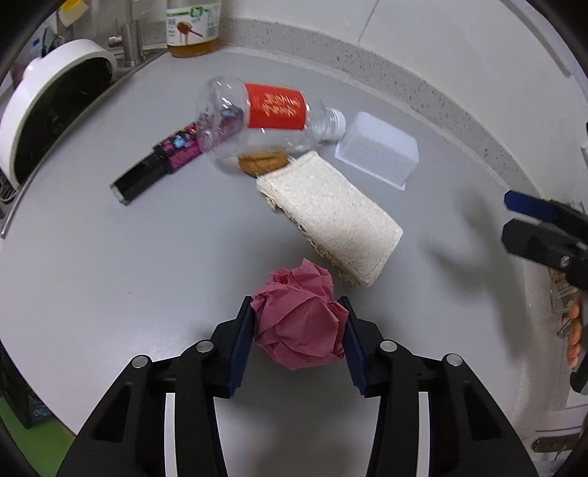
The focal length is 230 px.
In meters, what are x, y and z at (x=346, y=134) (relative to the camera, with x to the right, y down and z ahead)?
(0.046, -0.103, 0.185)

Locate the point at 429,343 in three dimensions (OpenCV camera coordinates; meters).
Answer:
(0.110, 0.079, 0.151)

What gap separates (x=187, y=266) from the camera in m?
0.133

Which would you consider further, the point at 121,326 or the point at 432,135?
the point at 432,135

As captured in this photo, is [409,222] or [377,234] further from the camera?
[409,222]

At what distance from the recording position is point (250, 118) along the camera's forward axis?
116 mm

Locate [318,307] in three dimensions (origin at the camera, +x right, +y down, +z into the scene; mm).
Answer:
(10, 26, 96)

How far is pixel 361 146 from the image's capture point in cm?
18.2

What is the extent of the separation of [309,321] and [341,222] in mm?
73

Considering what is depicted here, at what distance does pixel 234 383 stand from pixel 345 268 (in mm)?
97

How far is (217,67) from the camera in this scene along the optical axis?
223mm

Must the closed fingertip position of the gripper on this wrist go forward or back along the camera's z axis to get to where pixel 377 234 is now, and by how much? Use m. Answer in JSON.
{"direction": "forward", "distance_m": 0.019}

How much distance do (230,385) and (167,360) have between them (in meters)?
0.031

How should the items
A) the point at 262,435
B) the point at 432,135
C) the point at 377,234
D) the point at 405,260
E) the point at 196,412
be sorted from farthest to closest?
the point at 432,135 > the point at 405,260 > the point at 377,234 > the point at 262,435 > the point at 196,412

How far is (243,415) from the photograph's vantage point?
107 mm

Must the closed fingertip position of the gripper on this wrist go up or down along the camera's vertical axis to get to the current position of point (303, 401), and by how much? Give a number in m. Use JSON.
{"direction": "down", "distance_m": 0.062}

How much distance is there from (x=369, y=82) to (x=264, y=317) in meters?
0.383

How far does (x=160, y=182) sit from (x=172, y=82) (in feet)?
0.571

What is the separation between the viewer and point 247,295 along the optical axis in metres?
0.136

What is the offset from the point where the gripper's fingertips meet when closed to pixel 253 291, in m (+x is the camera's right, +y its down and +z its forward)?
(-0.027, -0.007, 0.007)

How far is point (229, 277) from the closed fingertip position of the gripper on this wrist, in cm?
4.5

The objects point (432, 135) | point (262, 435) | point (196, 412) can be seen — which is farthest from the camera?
point (432, 135)

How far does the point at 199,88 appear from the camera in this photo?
198 millimetres

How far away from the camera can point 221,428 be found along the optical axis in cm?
10.1

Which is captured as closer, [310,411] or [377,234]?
[310,411]

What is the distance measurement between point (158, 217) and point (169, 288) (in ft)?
0.171

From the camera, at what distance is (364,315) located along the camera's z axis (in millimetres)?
148
